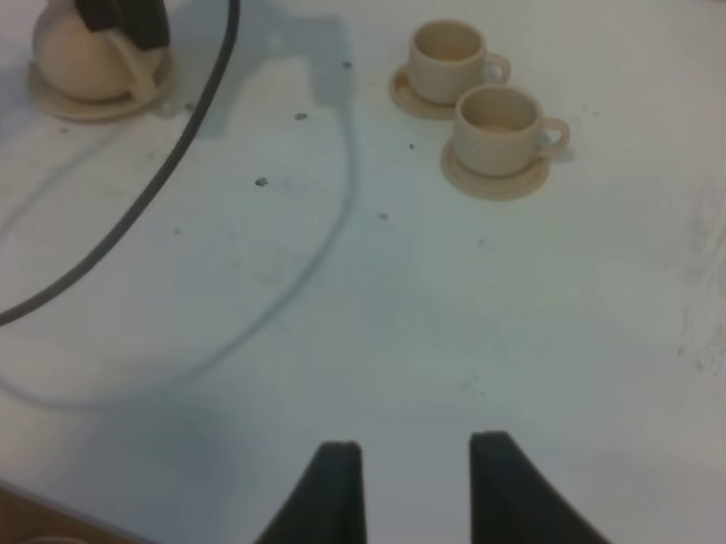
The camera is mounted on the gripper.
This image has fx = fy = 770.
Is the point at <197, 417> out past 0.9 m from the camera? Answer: no
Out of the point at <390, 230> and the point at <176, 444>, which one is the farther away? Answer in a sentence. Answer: From the camera's viewpoint, the farther of the point at <390, 230> and the point at <176, 444> is the point at <390, 230>.
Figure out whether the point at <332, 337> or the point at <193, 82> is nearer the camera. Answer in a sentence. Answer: Between the point at <193, 82> and the point at <332, 337>, the one more in the foreground is the point at <332, 337>.
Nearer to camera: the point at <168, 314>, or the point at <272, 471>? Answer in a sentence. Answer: Of the point at <168, 314> and the point at <272, 471>, the lower depth value goes to the point at <272, 471>.
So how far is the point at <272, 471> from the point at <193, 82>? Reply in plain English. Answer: Straight-line distance, the point at <272, 471> to the point at <193, 82>: 0.318 m.
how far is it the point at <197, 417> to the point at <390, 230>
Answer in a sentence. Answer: The direct distance between the point at <197, 417> and the point at <390, 230> works out to 0.164 m.
